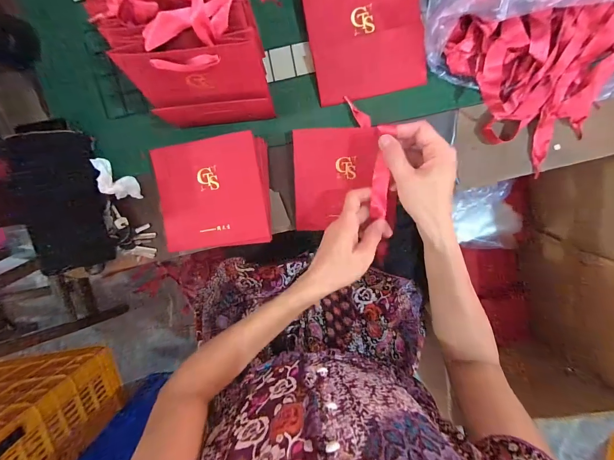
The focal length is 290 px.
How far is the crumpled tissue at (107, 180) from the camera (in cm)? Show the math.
Opposite edges: (89, 160), (142, 195)
Actual size ≈ 9.2 cm
Size in the image = √((142 - 89)² + (195 - 160)²) = 64 px
Distance = focal length · actual size / size in the image = 290 · 9.2 / 64 = 41.7 cm
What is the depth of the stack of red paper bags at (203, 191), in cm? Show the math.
Opposite edges: (159, 201), (268, 182)
Actual size ≈ 15.4 cm
Size in the image = √((268 - 159)² + (201 - 182)²) = 111 px
Distance = focal length · actual size / size in the image = 290 · 15.4 / 111 = 40.2 cm
